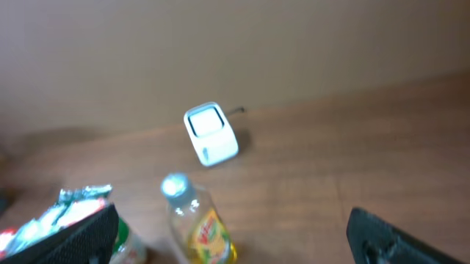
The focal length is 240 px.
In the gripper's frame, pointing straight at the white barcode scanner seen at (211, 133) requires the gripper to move down.
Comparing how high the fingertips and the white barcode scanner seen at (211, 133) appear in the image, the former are lower.
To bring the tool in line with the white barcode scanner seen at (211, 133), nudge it left.
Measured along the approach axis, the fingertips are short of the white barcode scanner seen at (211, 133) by 15.7 in.
